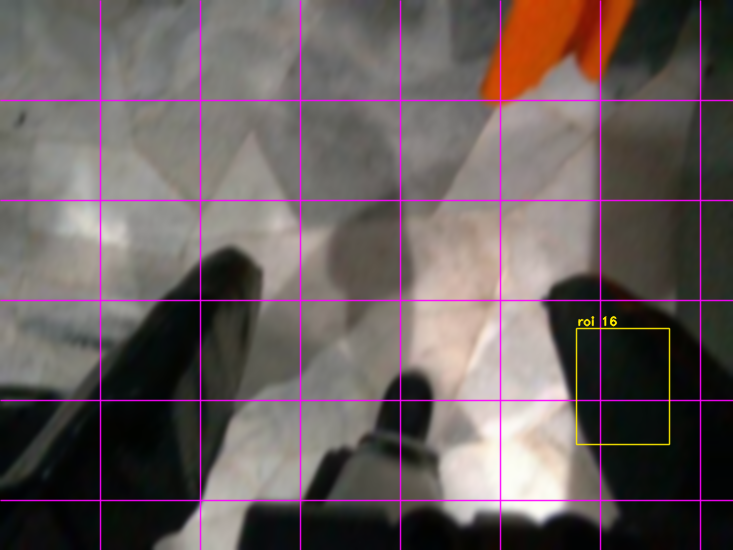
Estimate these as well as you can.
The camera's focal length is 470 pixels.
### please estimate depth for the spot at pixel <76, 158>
about 737 mm

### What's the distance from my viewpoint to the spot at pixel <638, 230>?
about 614 mm

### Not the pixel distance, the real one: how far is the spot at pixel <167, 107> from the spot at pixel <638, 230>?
about 705 mm

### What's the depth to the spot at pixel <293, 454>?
about 645 mm

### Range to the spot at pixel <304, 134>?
about 688 mm

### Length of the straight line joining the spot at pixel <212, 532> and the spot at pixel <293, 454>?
about 157 mm

